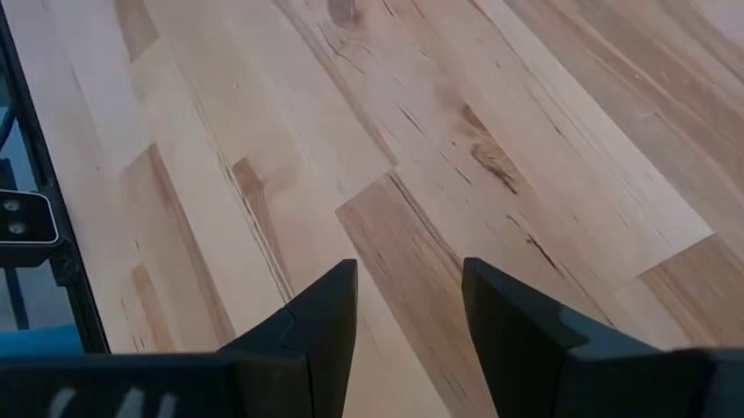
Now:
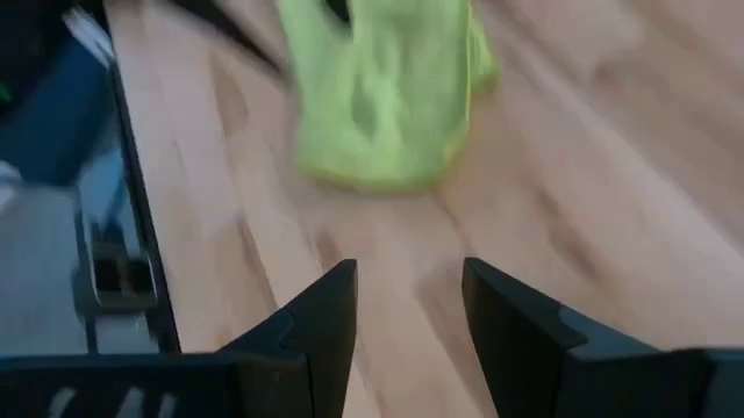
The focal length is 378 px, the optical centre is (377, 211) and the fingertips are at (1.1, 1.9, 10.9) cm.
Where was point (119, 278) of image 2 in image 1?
[8, 217]
